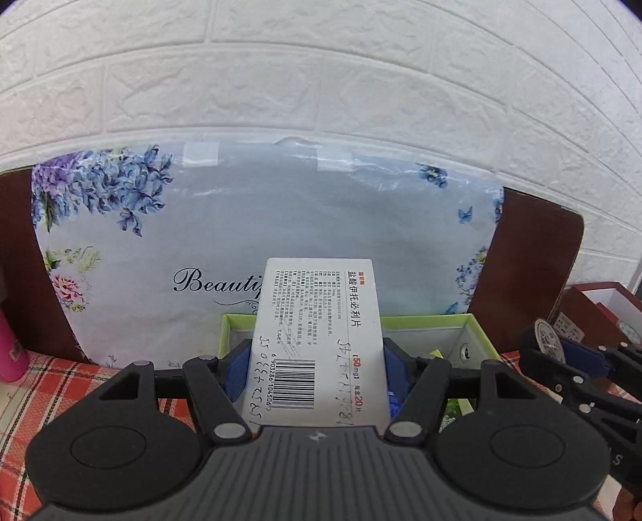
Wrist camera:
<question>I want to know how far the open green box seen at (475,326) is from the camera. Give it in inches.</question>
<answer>It's roughly 12.1 in from the lens.</answer>
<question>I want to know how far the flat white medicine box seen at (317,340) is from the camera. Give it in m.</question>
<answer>It's 0.141 m away.</answer>
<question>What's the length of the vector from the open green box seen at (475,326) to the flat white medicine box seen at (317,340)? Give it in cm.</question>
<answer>roughly 25.1 cm</answer>
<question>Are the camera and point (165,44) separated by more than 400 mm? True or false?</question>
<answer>False.</answer>
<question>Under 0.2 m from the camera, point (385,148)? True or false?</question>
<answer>False.</answer>
